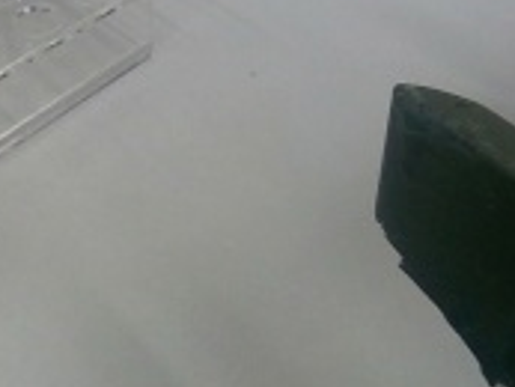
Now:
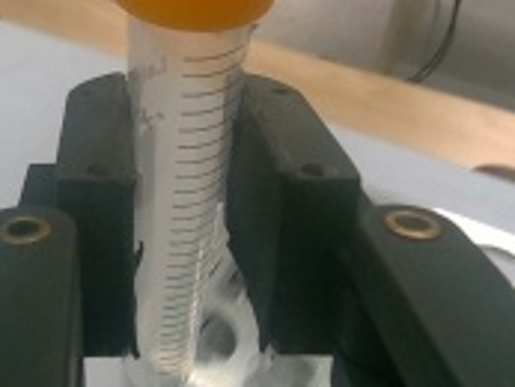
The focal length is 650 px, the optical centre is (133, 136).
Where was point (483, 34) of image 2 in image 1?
out of view
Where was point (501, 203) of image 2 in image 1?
out of view
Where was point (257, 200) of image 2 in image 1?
on the gripper
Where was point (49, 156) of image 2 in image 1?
out of view
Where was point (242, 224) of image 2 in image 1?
on the gripper
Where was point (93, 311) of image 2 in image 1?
on the gripper
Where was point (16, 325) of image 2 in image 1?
on the gripper
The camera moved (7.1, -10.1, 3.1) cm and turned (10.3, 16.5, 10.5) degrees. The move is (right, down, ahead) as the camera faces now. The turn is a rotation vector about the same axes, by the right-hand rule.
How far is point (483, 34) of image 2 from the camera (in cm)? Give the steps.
In image 1: out of view, so can't triangulate
Depth ≈ 184.9 cm
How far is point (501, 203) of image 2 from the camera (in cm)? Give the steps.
In image 1: out of view, so can't triangulate
Depth ≈ 32.7 cm
